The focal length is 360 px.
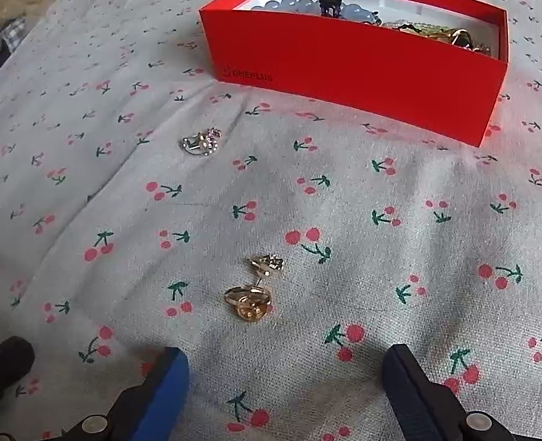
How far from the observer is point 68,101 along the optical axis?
0.785ft

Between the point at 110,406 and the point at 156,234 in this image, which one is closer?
the point at 110,406

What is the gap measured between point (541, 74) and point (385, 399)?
0.899 feet

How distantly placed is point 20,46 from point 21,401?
2.295 feet

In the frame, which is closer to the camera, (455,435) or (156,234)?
(455,435)

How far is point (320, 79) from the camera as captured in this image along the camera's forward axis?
0.196 metres

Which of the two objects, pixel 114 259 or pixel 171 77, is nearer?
pixel 114 259

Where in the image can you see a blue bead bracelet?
(302,6)

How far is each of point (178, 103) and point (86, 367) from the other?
0.161 m

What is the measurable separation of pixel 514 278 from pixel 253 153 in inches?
5.19

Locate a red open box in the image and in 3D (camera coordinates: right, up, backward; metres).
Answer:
[355, 78], at (0.045, 0.079, -0.184)

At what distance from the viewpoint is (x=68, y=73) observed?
27.9cm

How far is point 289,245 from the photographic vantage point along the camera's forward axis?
5.49 inches

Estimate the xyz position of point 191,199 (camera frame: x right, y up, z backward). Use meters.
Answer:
(-0.037, 0.010, -0.163)

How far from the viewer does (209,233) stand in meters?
0.149

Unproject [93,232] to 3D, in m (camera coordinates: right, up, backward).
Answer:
(-0.083, -0.004, -0.154)

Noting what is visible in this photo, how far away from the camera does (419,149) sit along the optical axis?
0.541 ft

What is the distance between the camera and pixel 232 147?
18.2 centimetres

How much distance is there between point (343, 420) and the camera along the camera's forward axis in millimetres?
89
